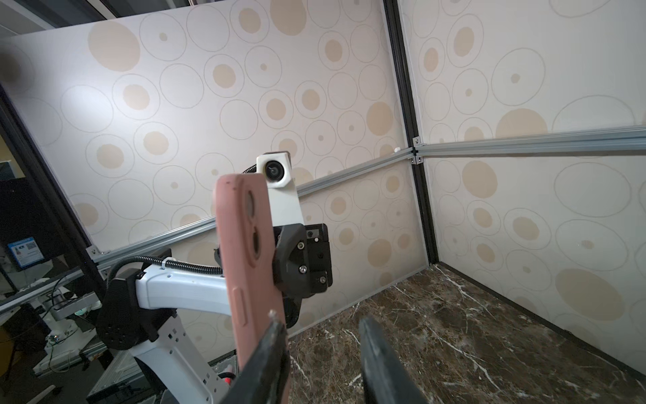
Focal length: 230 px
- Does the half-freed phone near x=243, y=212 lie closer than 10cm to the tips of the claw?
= yes
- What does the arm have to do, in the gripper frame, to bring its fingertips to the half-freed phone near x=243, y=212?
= left: 3.5cm, then up: 3.7cm, then forward: 2.8cm
